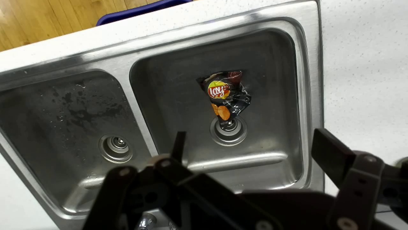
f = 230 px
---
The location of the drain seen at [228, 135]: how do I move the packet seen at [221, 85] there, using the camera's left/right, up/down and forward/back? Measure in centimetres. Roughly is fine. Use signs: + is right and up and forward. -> (3, -14, 13)
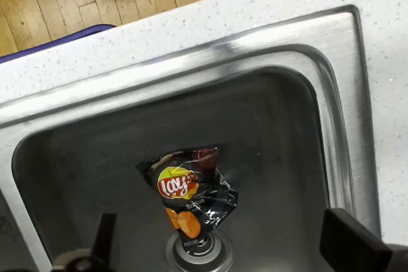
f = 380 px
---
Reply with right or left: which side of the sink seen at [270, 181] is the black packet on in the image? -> left
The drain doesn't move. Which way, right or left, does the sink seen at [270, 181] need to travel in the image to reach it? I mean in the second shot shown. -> left
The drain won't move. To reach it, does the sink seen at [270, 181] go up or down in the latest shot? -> down
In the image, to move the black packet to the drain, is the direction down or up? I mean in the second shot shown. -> down
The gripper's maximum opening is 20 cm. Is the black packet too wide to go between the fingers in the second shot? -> No.
